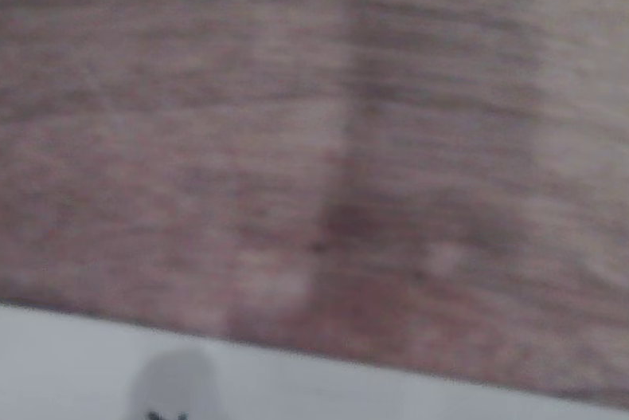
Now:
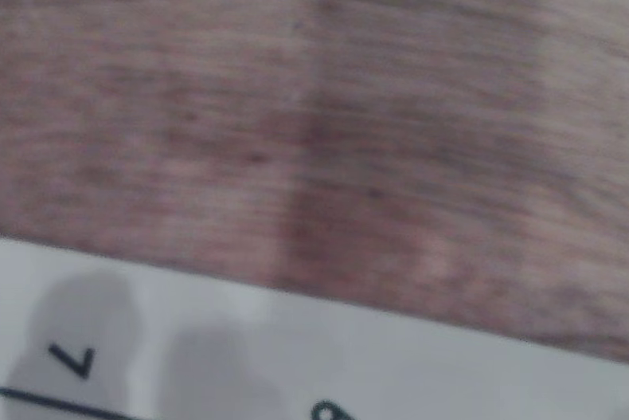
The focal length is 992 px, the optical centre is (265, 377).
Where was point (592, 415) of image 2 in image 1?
out of view
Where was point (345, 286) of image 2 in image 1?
[396, 356]
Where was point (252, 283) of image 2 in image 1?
[319, 355]
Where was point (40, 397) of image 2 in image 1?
out of view
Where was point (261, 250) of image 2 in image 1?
[325, 327]
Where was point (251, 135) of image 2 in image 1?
[312, 227]
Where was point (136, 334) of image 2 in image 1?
[222, 401]
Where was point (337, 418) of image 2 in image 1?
out of view
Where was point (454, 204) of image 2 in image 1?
[485, 282]
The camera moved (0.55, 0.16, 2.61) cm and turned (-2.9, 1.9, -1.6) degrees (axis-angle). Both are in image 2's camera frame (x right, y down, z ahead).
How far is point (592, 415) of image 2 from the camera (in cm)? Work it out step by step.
Same point in image 1: out of view, so can't triangulate
Depth ≈ 13.5 cm
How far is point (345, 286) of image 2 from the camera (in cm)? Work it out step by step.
Same point in image 1: (396, 356)
Lens distortion: small
Without the rotation = (396, 356) rotated by (2.9, -1.9, 1.6) degrees = (364, 309)
Parallax in y = 309 - 286 = 23 px
Pixels from centre = 309 - 377 = -68 px
Depth = (focal length × move down - pixels from centre × move ahead) / parallax = (992 × 0.16 - (-68) × 2.61) / 23 = (158.72 - (-177.48)) / 23 = 336.2 / 23 = 14.6 cm
